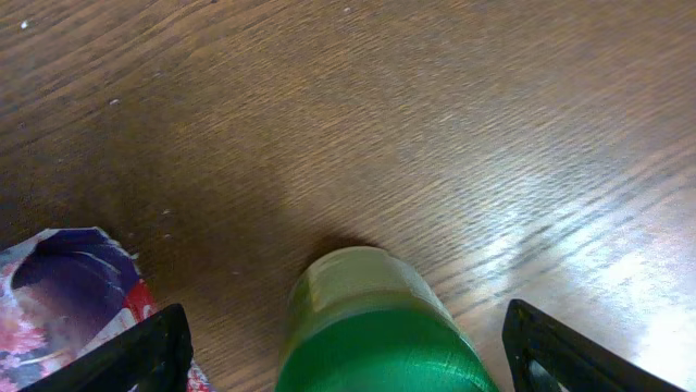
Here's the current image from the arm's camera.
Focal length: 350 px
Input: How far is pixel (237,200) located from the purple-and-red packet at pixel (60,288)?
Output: 7.2 centimeters
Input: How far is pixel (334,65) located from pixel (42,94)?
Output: 12.1 centimeters
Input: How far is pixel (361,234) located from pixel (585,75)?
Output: 13.2 centimeters
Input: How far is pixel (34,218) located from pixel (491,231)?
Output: 20.6 centimeters
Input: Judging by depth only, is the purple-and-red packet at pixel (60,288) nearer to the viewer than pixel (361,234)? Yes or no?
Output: yes
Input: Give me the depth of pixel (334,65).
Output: 15.5 centimeters
